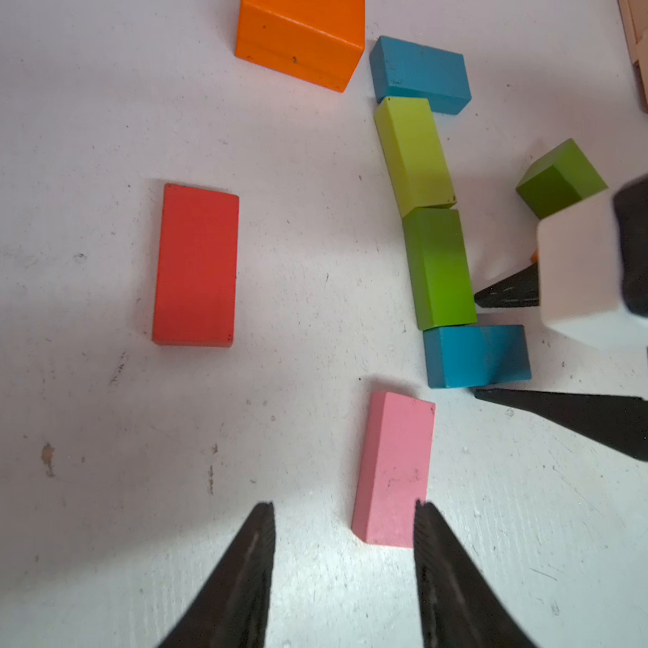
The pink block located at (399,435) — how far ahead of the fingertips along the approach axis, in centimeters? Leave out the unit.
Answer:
6.3
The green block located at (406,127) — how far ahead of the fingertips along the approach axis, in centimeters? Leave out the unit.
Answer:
15.9
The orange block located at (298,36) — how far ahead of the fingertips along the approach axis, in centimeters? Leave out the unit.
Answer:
14.6
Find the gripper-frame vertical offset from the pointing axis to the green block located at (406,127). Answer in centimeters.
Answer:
up: 8.6
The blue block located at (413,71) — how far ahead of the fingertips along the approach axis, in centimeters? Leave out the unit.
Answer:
18.2
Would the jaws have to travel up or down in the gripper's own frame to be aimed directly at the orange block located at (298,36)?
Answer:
up
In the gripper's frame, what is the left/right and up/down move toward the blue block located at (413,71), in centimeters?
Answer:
right: 4.1 and up: 11.3
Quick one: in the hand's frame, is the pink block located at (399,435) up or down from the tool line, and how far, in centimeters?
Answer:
down: 3.1
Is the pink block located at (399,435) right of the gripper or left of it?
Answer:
right
